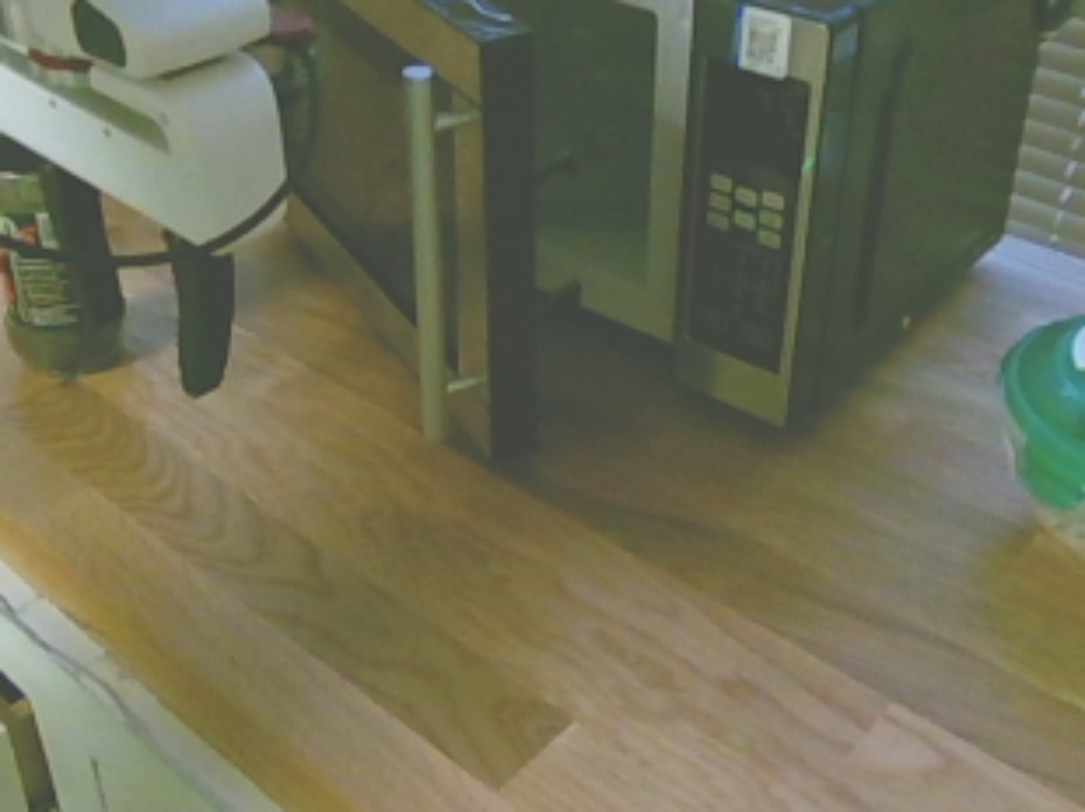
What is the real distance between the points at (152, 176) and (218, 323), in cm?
8.6
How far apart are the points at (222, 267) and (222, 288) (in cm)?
1.2
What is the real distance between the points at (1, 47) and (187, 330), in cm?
15.8
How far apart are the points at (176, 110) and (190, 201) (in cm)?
4.4
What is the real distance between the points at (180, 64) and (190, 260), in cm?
10.1
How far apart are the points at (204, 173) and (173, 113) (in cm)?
2.6
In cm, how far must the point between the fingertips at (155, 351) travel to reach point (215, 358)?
5.3
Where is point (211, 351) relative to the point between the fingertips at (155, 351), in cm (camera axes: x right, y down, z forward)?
3.7, -0.2, -4.2
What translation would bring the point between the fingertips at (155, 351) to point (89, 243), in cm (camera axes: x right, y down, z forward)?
-3.2, -5.3, -0.2
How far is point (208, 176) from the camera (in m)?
0.550
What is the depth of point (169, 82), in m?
0.541
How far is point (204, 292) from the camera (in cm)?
62.2
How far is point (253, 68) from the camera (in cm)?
56.2
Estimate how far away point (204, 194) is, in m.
0.553
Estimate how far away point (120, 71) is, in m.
0.550
